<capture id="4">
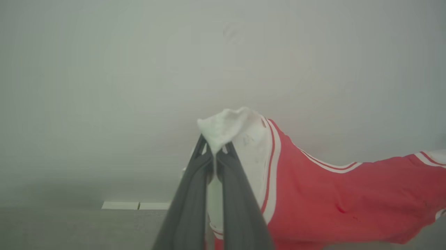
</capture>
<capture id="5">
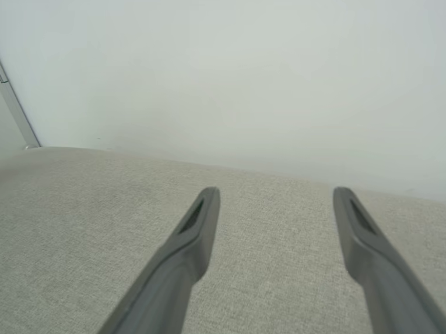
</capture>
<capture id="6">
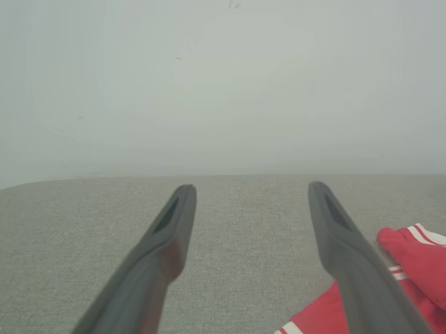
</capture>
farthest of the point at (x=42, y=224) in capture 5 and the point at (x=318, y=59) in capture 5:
the point at (x=318, y=59) in capture 5
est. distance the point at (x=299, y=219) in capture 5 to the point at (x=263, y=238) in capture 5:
5.1 cm
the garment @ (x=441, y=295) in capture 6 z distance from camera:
20.6 cm
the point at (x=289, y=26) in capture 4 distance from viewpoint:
28.1 cm
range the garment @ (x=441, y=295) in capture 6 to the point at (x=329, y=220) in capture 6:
21.2 cm
